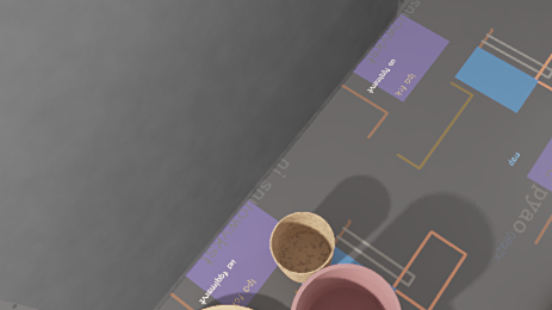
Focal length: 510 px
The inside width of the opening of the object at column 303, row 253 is 5.8 cm.
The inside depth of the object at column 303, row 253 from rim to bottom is 5.7 cm.
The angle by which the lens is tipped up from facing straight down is 26°.
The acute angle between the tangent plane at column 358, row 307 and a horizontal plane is 0°.
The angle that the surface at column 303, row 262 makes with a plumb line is 90°.
